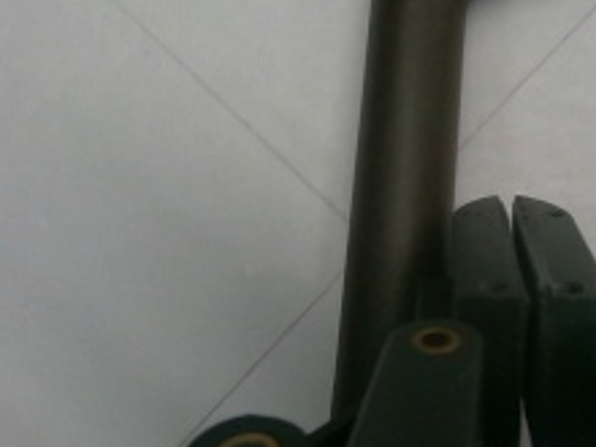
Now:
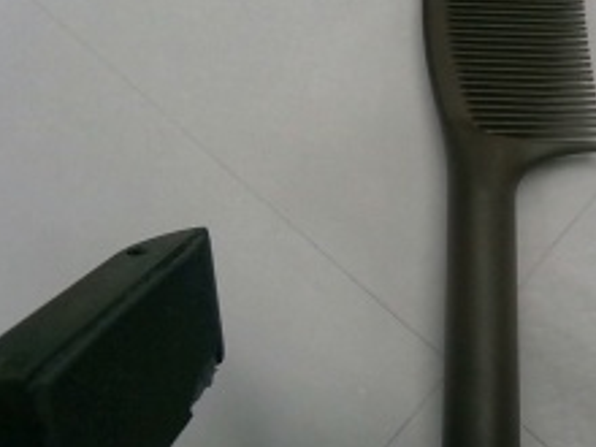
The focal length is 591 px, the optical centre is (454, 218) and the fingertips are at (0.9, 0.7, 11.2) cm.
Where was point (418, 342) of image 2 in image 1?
[325, 209]
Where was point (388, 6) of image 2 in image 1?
out of view
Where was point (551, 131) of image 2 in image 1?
out of view
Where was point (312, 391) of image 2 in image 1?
[186, 267]
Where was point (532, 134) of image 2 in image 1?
out of view
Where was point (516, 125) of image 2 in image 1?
out of view
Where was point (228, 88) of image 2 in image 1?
out of view
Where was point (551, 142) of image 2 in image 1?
out of view
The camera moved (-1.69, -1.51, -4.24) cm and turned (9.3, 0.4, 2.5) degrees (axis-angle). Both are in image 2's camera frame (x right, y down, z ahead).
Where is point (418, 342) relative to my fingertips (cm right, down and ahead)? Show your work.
Same point in image 1: (325, 209)
Lens distortion: small
With the camera's turn undone = (325, 209) rotated by (-9.3, -0.4, -2.5) degrees = (321, 311)
Shift in x = 321 - 418 = -97 px
Pixels from centre = 321 - 454 = -133 px
Depth = (focal length · move right - pixels from centre · move ahead) / shift = (591 · (-1.69) - (-133) · (-4.24)) / (-97) = (-998.79 - 563.92) / (-97) = -1562.71 / (-97) = 16.1 cm
Right of the camera = (x - centre x) · depth / focal length = (418 - 454) · 16.1 / 591 = -1.0 cm
Down from the camera = (y - centre y) · depth / focal length = (342 - 218) · 16.1 / 591 = 3.4 cm
Offset = (right, down, depth) - fingertips = (-1.0, 3.4, 16.1) - (0.9, 0.7, 11.2) = (-1.9, 2.7, 4.9) cm
If I closed now, would that point be between the fingertips? no
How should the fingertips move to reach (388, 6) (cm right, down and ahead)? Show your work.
Same point in image 1: out of view, so can't triangulate
Depth ≈ 19.5 cm
Right of the camera = (x - centre x) · depth / focal length = (388 - 454) · 19.5 / 591 = -2.2 cm
Down from the camera = (y - centre y) · depth / focal length = (6 - 218) · 19.5 / 591 = -7.0 cm
Offset = (right, down, depth) - fingertips = (-2.2, -7.0, 19.5) - (0.9, 0.7, 11.2) = (-3.1, -7.7, 8.3) cm
If I closed now, would that point be between the fingertips? no
